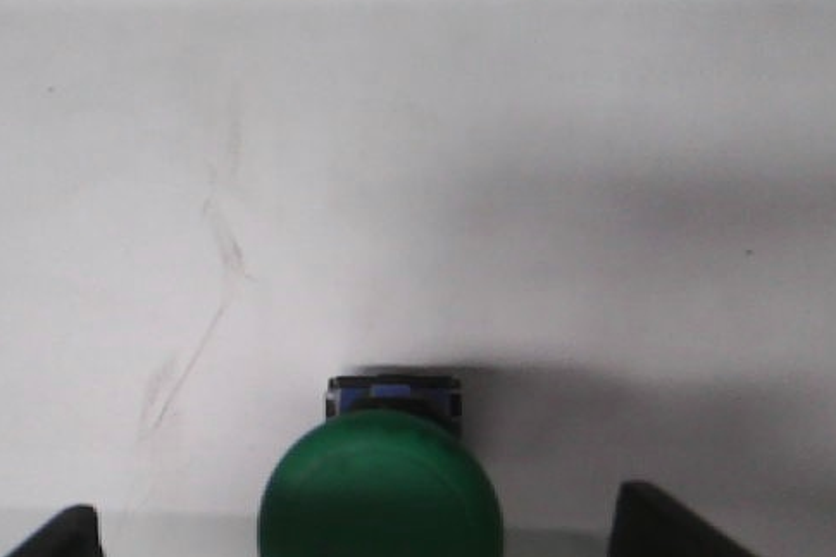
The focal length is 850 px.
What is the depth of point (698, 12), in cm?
20.1
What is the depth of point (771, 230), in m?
0.201
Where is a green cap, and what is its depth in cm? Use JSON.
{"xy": [383, 530], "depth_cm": 13.2}
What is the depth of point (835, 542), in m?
0.201
